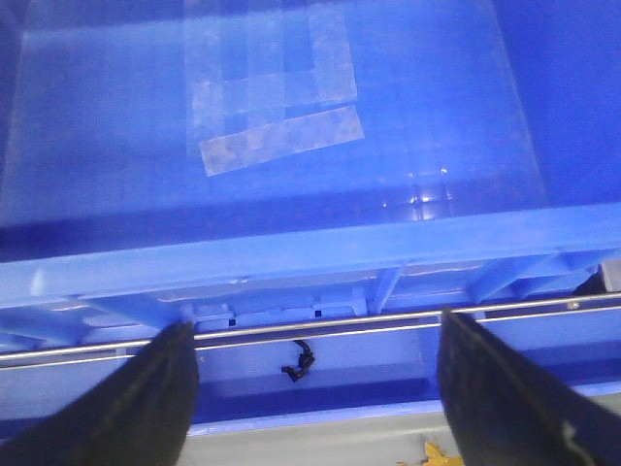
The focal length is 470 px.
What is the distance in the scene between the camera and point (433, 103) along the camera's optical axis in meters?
0.375

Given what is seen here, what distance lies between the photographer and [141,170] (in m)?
0.361

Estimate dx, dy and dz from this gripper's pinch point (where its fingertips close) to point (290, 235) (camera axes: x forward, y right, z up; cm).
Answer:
(4.9, -0.9, 2.7)

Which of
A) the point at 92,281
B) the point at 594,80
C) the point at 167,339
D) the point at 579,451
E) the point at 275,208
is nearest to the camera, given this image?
the point at 579,451

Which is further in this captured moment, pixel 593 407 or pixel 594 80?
pixel 594 80

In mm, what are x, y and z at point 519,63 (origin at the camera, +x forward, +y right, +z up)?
(359, 153, 119)

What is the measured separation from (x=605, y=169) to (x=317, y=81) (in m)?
0.213

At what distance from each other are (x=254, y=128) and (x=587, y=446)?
0.332 metres

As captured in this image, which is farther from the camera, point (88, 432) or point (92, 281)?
point (92, 281)

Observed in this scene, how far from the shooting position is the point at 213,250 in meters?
0.165

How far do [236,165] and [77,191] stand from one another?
4.69 inches

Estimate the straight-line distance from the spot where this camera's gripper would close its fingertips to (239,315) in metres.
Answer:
0.177

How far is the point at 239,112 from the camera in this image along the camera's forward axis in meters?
0.374

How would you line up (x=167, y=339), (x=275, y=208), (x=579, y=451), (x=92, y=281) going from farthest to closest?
(x=275, y=208), (x=92, y=281), (x=167, y=339), (x=579, y=451)

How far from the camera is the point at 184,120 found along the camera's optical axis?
37.4cm

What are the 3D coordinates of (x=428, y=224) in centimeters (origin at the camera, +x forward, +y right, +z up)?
(16.6, 4.0, -0.1)

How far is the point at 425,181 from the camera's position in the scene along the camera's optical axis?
1.149 feet

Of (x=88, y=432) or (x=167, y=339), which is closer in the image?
(x=88, y=432)

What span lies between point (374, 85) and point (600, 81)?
6.43 inches

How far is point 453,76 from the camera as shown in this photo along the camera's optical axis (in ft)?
1.257

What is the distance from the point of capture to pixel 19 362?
288 mm

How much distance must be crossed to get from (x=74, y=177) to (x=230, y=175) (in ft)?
0.387

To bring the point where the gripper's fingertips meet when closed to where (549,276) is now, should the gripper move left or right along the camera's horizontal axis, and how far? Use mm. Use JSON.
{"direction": "right", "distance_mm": 117}

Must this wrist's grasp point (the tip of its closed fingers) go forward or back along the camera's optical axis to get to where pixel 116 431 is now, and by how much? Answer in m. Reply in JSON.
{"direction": "back", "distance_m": 0.042}

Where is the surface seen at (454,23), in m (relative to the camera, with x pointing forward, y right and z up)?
(0.400, 0.117, 0.166)

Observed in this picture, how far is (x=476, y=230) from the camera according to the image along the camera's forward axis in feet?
0.539

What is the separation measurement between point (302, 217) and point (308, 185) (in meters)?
0.025
